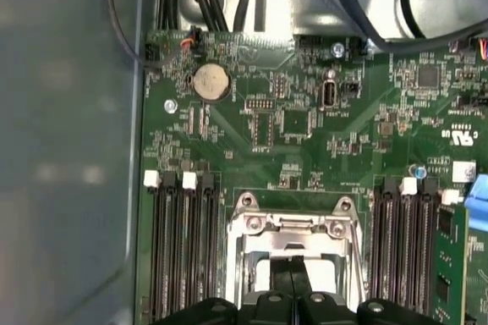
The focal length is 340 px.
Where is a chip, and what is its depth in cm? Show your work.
Position in the image: (427, 74)
Endpoints: (418, 77), (439, 77)
Size in the image = 439 - 418 = 21 px
Actual size ≈ 1.2 cm
Distance = focal length · actual size / size in the image = 340 · 1.2 / 21 = 19.4 cm
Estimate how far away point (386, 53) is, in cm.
19.1
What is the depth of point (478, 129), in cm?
18.8
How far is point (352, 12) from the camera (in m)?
0.146
